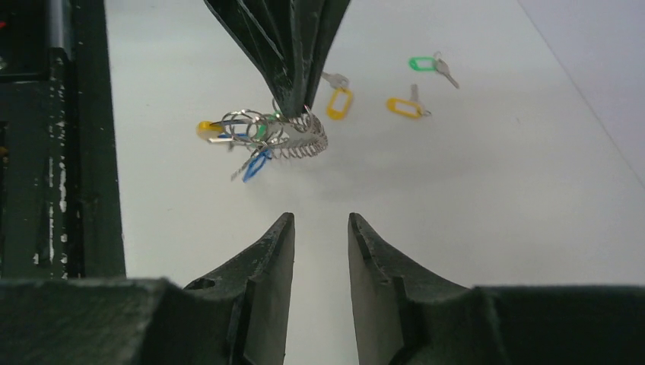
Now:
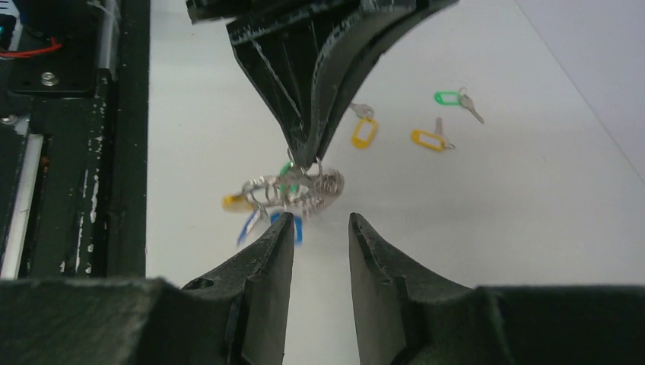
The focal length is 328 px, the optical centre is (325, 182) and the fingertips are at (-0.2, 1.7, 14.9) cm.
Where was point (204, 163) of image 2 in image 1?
[177, 143]
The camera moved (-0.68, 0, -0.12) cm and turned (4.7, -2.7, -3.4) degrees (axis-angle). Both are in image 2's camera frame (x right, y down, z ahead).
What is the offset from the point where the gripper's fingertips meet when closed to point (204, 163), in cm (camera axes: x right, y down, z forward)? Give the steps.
Match in image 1: (177, 143)
Lens distortion: small
Corrected for the turn = (177, 143) rotated by (-4.7, 2.7, 3.4) degrees = (198, 163)
Disparity in x = 198 − 204 = -6 px, too small to triangulate
Estimated depth ≈ 33.7 cm
Right of the camera = (x − centre x) × depth / focal length = (204 − 325) × 33.7 / 328 = -12.4 cm
Down from the camera = (y − centre y) × depth / focal length = (163 − 182) × 33.7 / 328 = -2.0 cm
Offset = (right, down, depth) − fingertips = (-12.4, -2.0, 33.7) − (-0.2, 1.7, 14.9) = (-12.2, -3.7, 18.8) cm
Would the fingertips close on that exact spot? no
